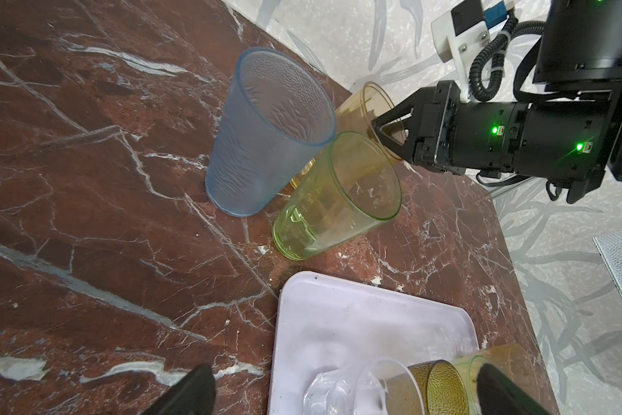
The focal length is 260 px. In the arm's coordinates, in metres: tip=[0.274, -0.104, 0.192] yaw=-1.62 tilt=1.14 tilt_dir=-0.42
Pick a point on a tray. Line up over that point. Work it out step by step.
Tray: pixel (343, 320)
Spot straight below the gripper: (213, 391)
Offset right in the image ~ 0.132 m
Offset up in the image ~ 0.072 m
Image right, in the arm's axes = (cos(yaw), sin(yaw)) = (cos(-1.62), sin(-1.62)) = (-0.049, -0.999)
Image up, in the arm's axes = (-sin(yaw), cos(yaw)) = (0.999, -0.049)
Move = offset right * image right + offset up * image up = 0.132 * (-0.049, -0.999) + 0.072 * (0.999, -0.049) = (0.065, -0.135) m
Goal = tip + move = (0.274, -0.104) + (0.065, -0.135) = (0.339, -0.239) m
Length of the move = sqrt(0.065**2 + (-0.135)**2) = 0.150 m
Already lined up (within 0.02 m)? 0.150 >= 0.02, so no
